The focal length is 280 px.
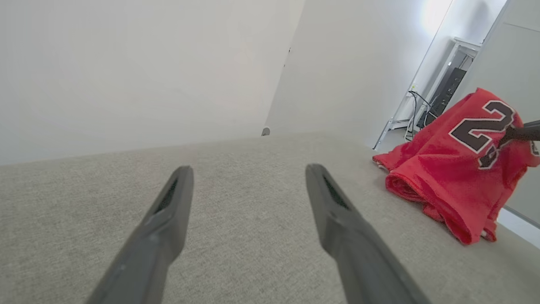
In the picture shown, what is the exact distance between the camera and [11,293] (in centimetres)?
14.0

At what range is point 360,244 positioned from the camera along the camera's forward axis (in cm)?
7.3

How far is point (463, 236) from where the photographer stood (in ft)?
1.112

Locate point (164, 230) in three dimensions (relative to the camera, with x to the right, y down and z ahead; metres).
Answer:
(-0.029, 0.021, 0.077)

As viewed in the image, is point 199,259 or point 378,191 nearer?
point 199,259

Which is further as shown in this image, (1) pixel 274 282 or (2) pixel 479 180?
(2) pixel 479 180

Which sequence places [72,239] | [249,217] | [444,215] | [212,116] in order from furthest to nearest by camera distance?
[212,116] > [444,215] > [249,217] > [72,239]

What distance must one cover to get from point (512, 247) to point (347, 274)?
0.411 metres

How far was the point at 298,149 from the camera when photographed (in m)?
0.420

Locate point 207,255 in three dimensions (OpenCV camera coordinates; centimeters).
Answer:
(-4.3, 7.2, 20.1)

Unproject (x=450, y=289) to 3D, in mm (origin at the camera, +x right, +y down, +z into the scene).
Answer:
(156, 119, 259)

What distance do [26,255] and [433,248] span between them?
34.6 centimetres

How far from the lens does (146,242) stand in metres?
0.072

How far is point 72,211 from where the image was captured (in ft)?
0.657

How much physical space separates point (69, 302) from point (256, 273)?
11.1 centimetres

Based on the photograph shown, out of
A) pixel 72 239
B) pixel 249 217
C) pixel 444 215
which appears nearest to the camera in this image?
pixel 72 239

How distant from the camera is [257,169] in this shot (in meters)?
0.329

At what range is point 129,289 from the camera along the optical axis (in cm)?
6.1

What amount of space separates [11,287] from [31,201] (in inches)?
2.96

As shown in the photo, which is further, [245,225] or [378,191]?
[378,191]

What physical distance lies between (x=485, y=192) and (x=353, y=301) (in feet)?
1.332

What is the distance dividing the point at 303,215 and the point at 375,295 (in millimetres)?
216

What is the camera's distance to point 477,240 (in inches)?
13.42
